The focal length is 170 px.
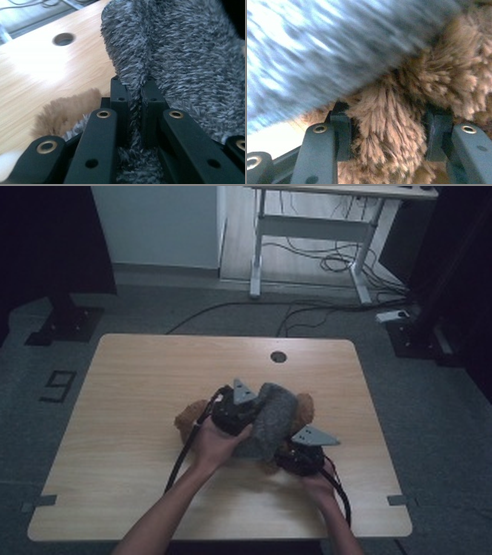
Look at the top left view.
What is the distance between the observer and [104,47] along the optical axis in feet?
1.161

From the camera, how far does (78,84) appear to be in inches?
11.52

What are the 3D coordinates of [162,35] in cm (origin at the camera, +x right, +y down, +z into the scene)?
(3.6, -5.1, 15.0)

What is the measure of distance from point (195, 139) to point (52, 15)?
77.48 inches

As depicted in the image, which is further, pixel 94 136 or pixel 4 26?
pixel 4 26

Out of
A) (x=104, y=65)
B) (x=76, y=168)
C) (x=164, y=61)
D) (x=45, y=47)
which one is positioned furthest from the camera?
(x=45, y=47)

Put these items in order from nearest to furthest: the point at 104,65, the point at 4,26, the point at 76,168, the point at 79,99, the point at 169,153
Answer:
the point at 76,168 < the point at 169,153 < the point at 79,99 < the point at 104,65 < the point at 4,26

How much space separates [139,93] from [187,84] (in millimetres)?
67

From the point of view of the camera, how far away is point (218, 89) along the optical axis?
14.3 cm

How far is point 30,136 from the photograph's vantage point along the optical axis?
23.4 centimetres

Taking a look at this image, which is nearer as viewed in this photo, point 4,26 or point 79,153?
point 79,153

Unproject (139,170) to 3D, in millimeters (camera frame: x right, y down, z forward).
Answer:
(9, 42, 88)

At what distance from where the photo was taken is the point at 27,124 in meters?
0.246

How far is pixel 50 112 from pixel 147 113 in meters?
0.210

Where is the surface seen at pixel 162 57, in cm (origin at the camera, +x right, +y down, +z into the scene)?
(3.5, -3.0, 14.5)

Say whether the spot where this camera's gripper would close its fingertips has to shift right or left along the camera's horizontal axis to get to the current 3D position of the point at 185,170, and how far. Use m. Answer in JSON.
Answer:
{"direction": "right", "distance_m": 0.018}

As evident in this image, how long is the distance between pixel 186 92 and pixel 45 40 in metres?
0.346

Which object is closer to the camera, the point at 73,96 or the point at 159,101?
the point at 159,101

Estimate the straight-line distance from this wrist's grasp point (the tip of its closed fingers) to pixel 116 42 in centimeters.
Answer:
2.9

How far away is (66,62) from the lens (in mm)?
328

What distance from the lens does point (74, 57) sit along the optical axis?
0.338 m

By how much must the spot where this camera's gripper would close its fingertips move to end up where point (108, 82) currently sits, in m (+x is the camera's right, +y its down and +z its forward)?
(-0.028, -0.012, 0.187)

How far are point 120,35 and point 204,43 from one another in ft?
0.283

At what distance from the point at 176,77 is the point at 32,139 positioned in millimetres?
210

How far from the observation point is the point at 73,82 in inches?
11.65

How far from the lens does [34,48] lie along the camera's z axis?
0.357 metres

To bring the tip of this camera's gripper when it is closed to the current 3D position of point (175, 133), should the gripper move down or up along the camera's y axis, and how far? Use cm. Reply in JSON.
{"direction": "down", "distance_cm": 2.1}
